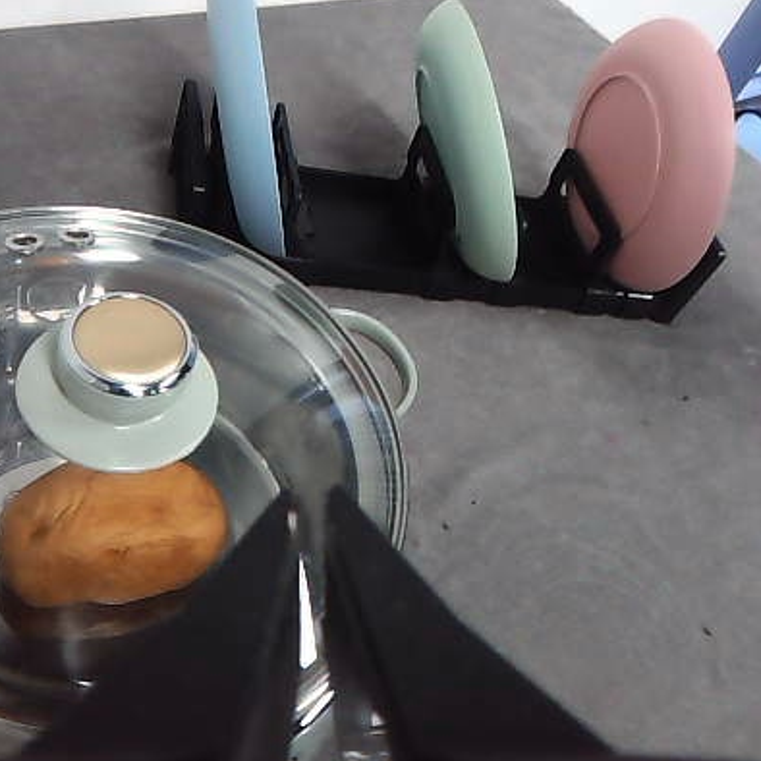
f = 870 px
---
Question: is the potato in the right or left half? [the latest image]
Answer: left

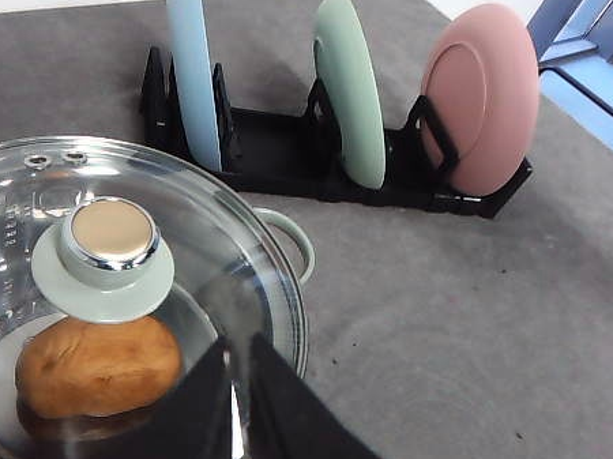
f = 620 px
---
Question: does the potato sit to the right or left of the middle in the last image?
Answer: left

